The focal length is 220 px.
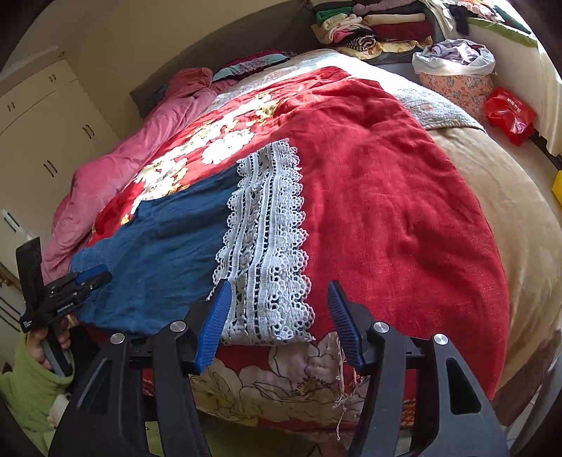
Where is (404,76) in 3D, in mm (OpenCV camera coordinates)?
(857, -1059, 1003)

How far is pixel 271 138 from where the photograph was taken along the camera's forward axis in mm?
295

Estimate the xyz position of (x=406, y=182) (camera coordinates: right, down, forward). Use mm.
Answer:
(112, -43, 162)

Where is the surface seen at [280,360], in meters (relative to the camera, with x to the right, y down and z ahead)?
(0.001, 0.087, 0.128)

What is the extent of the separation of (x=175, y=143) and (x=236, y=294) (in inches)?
25.61

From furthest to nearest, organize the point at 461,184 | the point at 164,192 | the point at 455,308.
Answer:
the point at 164,192 → the point at 461,184 → the point at 455,308

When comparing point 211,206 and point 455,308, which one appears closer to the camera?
point 455,308

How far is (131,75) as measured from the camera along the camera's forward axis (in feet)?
5.264

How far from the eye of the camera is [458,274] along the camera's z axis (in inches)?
3.87

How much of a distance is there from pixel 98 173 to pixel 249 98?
1.931 feet

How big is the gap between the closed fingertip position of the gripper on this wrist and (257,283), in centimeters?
1.6

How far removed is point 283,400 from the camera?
119 millimetres

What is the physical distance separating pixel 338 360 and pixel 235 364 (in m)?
0.076

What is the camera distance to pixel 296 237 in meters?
0.164

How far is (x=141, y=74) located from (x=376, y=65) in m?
2.445

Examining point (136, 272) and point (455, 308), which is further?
point (136, 272)

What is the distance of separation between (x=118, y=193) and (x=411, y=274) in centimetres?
86.9

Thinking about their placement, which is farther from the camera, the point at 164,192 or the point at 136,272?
the point at 164,192

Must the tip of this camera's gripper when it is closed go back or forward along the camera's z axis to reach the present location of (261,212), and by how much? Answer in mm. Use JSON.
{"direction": "forward", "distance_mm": 47}

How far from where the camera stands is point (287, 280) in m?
0.138

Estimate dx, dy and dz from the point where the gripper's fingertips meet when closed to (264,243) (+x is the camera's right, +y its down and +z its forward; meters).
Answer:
(-0.012, -0.028, 0.028)

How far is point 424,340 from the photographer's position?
0.217 ft

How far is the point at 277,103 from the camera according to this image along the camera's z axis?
0.381 metres

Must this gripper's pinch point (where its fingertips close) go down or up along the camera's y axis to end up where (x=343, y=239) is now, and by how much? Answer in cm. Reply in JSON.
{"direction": "up", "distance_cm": 3.0}

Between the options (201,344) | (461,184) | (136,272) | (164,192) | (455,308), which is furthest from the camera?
(164,192)

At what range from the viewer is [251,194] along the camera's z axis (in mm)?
200

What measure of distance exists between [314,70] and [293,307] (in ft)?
2.280
